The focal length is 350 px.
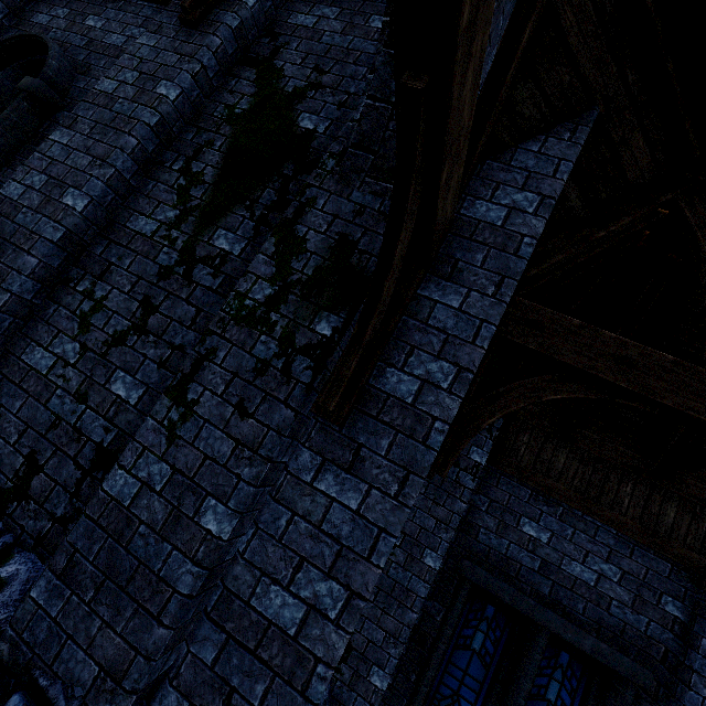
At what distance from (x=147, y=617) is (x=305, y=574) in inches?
39.4

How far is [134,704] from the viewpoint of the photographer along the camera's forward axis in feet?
6.77

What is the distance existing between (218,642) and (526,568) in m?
4.23

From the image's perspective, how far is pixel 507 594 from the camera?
4.51 m

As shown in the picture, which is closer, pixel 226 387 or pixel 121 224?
pixel 226 387

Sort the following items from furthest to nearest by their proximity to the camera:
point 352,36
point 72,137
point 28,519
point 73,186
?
point 352,36 → point 72,137 → point 73,186 → point 28,519

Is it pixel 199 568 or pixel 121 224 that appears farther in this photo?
pixel 121 224

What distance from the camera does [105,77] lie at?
3.85m

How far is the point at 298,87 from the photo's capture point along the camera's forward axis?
379 cm

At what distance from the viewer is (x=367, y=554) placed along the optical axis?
6.77ft

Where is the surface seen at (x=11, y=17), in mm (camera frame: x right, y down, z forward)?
(-4851, -4773, 5016)

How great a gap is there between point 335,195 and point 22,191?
10.4ft

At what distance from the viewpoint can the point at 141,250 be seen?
3395 millimetres

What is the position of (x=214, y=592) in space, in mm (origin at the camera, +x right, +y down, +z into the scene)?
(-840, 1456, 2143)

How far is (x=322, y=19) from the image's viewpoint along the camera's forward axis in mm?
4094

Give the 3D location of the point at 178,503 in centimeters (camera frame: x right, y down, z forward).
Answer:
(-114, 99, 231)

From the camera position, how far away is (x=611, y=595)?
4465 mm

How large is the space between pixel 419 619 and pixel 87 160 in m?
6.55

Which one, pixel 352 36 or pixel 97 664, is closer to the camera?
pixel 97 664

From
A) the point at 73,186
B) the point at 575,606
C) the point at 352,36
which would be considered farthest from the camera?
the point at 575,606

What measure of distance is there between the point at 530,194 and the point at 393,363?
1.67 m

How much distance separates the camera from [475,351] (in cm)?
235

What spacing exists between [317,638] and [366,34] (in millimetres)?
5477
